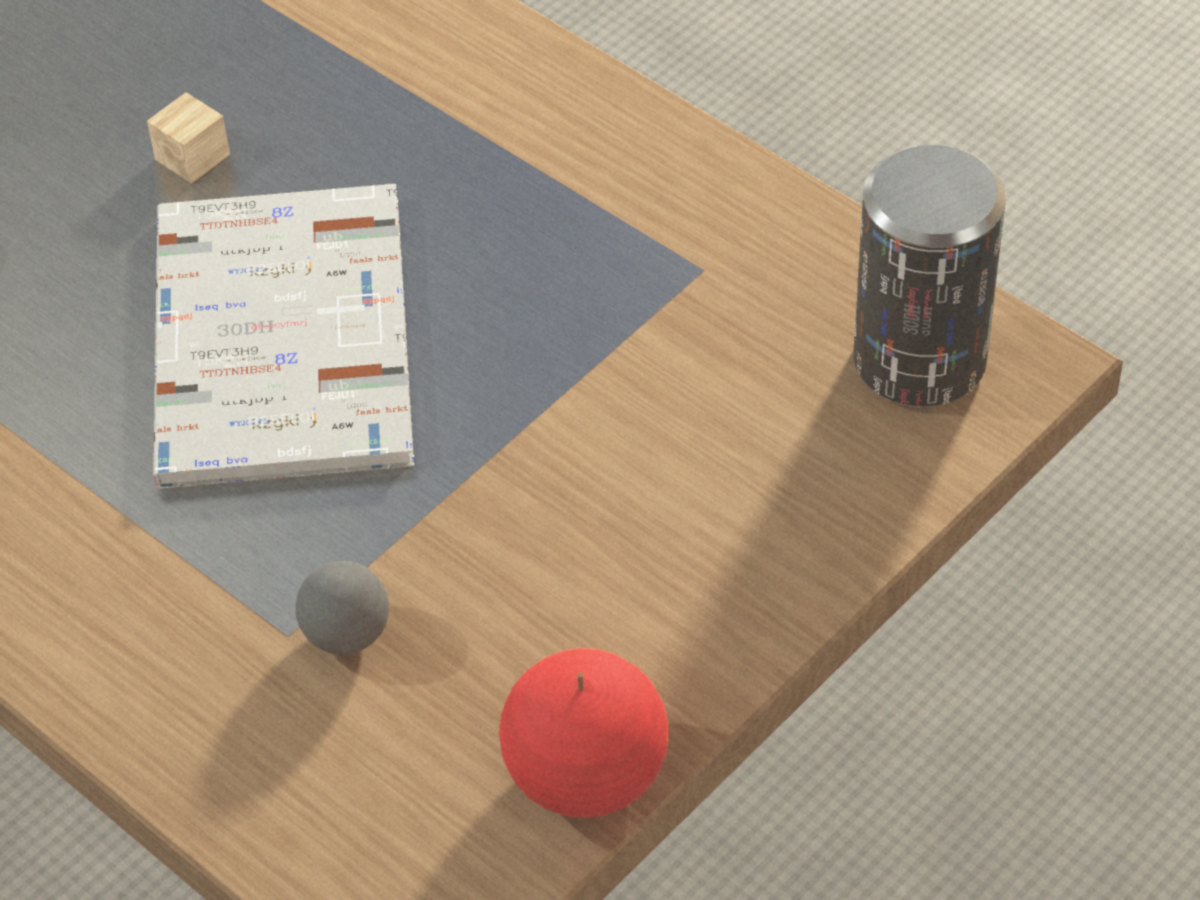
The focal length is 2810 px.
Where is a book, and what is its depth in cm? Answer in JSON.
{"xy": [280, 337], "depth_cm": 140.4}
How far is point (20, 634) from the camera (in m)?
1.307
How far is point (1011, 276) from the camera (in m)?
2.460
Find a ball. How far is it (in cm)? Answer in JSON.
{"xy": [342, 607], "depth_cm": 126.3}
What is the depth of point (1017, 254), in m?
2.476
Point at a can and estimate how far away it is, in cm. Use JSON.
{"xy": [927, 274], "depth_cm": 129.9}
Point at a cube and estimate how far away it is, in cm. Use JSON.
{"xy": [188, 137], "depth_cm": 147.3}
